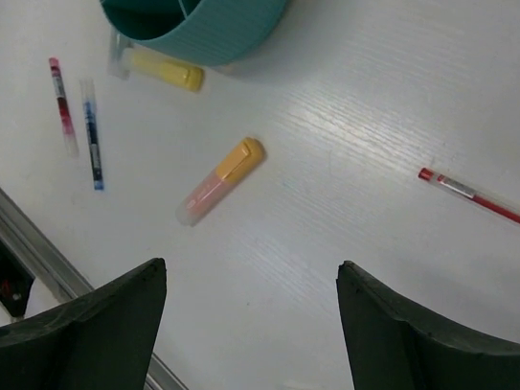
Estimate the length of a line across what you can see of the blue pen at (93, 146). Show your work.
Physical span ≈ 14.4 cm
Edge pixels: (86, 79), (98, 189)
Span in pixels = √((98 − 86)² + (189 − 79)²) = 111 px
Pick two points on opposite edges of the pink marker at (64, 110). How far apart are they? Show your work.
Physical span ≈ 14.4 cm
Edge pixels: (53, 58), (74, 157)
Span in pixels = √((74 − 53)² + (157 − 58)²) = 101 px
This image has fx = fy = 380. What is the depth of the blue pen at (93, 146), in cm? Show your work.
Distance from the camera = focal length × physical span / span in pixels = 380 × 14.4 / 111 = 49.3 cm
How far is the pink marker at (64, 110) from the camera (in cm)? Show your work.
Distance from the camera = focal length × physical span / span in pixels = 380 × 14.4 / 101 = 54.2 cm
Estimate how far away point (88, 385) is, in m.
0.086
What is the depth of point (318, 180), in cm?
31.1
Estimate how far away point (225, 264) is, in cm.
37.2
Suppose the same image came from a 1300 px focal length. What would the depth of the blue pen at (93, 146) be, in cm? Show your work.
Distance from the camera = focal length × physical span / span in pixels = 1300 × 14.4 / 111 = 168.6 cm
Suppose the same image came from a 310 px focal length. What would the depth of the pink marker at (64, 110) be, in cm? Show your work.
Distance from the camera = focal length × physical span / span in pixels = 310 × 14.4 / 101 = 44.2 cm
